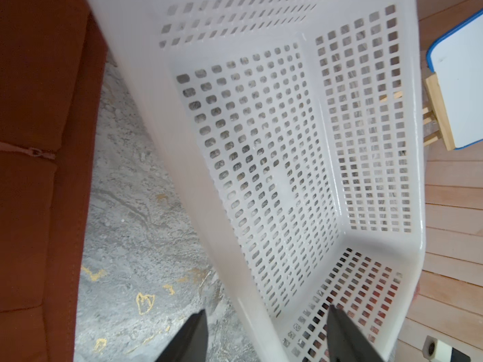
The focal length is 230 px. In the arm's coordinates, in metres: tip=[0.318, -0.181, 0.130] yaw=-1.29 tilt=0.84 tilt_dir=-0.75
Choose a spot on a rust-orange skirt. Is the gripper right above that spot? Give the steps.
Rust-orange skirt: pixel (10, 193)
Going straight down, the gripper lands at: (165, 249)
Offset right in the image ~ -0.077 m
Offset up in the image ~ 0.046 m
Image right, in the arm's axes = (cos(yaw), sin(yaw)) = (cos(-1.29), sin(-1.29)) = (0.277, -0.961)
Image up, in the arm's axes = (-sin(yaw), cos(yaw)) = (0.961, 0.277)
Move = offset right * image right + offset up * image up = -0.077 * (0.277, -0.961) + 0.046 * (0.961, 0.277) = (0.023, 0.087) m
New position = tip + move = (0.318, -0.181) + (0.023, 0.087) = (0.341, -0.094) m
Length of the move = sqrt(0.023**2 + 0.087**2) = 0.090 m
Lined up (within 0.02 m)? 0.090 >= 0.02, so no
